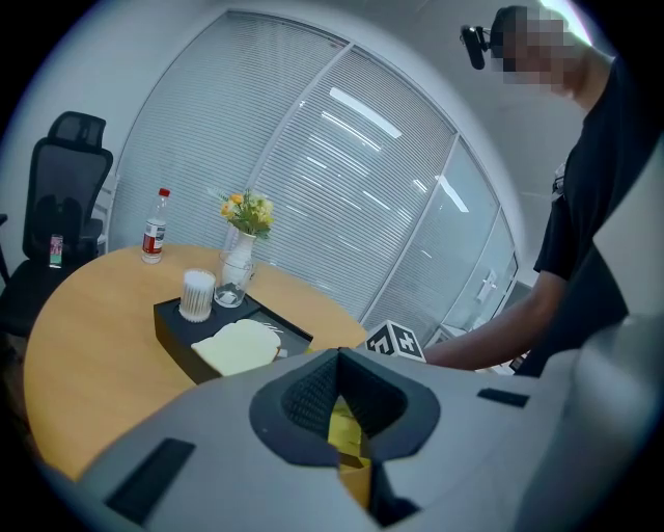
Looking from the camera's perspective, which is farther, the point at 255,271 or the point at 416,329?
the point at 416,329

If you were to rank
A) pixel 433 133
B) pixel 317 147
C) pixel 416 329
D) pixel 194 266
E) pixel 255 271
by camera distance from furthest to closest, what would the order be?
pixel 416 329 → pixel 433 133 → pixel 317 147 → pixel 255 271 → pixel 194 266

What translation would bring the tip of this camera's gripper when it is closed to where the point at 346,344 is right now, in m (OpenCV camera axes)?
(0.035, 0.214, 0.393)

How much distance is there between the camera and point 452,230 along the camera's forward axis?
1188mm

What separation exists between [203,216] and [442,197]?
1.67 metres

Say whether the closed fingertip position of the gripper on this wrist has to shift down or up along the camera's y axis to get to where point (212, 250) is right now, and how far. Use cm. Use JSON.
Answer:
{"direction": "up", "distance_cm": 13.0}

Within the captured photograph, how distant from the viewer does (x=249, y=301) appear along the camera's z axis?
13.51 inches

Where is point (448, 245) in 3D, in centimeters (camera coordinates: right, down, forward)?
(104.5, -18.8, 122.7)

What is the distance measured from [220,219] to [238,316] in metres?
0.74

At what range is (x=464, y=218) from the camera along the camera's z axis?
1191 millimetres

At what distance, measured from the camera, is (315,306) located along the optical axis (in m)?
0.67

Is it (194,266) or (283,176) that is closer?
(194,266)

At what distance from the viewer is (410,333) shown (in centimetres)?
23.5

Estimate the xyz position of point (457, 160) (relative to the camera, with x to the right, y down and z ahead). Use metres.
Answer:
(1.070, -0.918, 0.990)

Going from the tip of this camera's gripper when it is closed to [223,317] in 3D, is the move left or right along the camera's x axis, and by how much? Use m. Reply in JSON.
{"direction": "left", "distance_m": 0.217}

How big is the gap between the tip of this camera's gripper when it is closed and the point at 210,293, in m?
0.24

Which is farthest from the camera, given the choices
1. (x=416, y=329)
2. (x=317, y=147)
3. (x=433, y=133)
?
(x=416, y=329)

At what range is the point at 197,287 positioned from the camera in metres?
0.20

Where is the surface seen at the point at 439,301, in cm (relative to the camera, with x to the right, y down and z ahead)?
(111.0, 37.1, 143.9)

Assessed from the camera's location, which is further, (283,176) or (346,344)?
(283,176)

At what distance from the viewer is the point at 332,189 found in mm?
866

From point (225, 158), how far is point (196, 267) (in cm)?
62.8

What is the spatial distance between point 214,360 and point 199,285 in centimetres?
11.4

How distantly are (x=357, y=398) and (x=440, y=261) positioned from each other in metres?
1.52

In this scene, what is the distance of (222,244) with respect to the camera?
0.79m

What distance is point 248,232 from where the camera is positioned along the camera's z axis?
39.9cm

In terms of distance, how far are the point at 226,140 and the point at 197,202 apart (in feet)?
1.24
